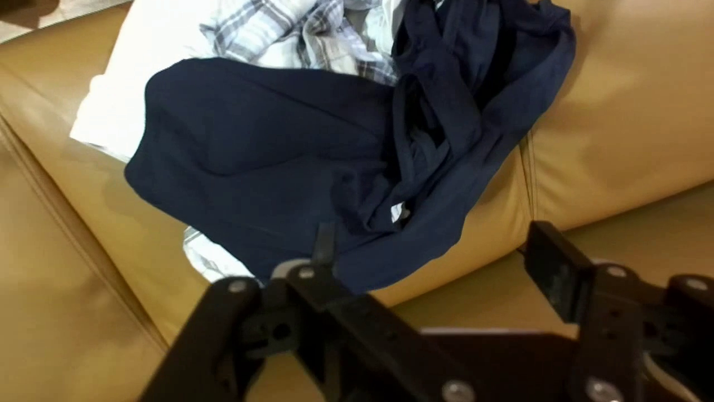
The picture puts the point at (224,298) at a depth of 10.6 cm.
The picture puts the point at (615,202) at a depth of 64.6 cm.
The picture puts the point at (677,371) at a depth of 11.3 cm.
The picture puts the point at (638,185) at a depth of 63.8 cm.
